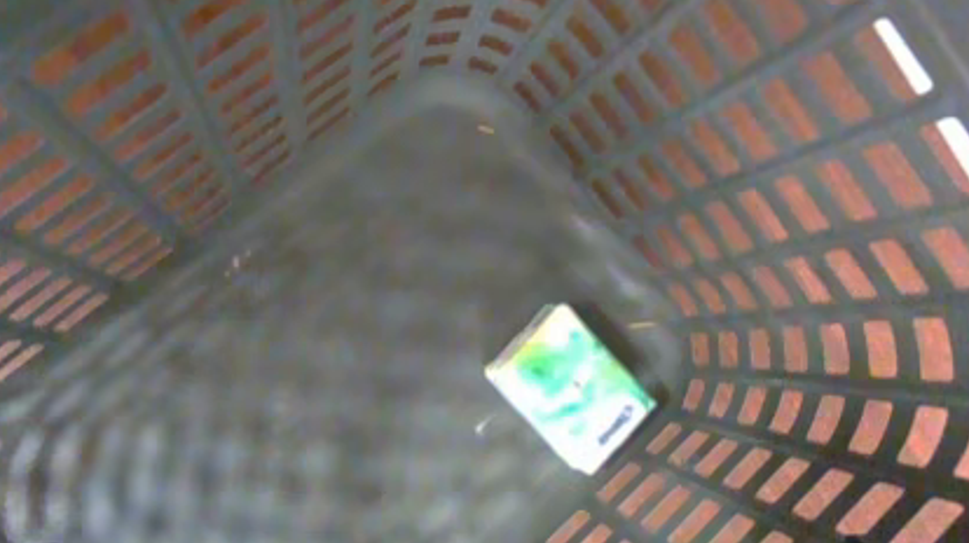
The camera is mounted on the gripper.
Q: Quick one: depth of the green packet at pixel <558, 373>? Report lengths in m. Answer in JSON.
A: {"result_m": 0.379}
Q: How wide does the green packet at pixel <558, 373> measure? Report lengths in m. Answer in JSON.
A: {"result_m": 0.074}
